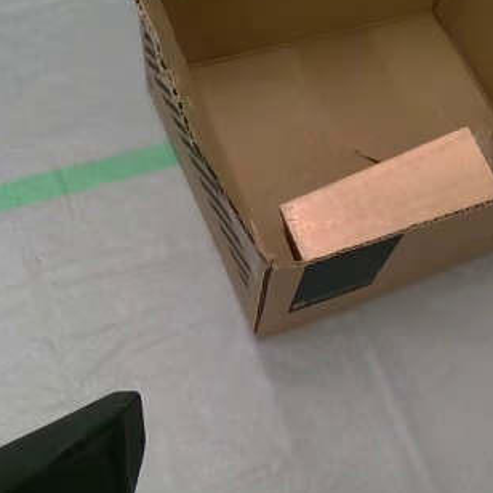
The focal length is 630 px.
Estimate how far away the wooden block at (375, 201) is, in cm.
37.0
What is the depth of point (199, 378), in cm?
36.6
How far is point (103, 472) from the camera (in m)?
0.09
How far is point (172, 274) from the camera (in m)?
0.39
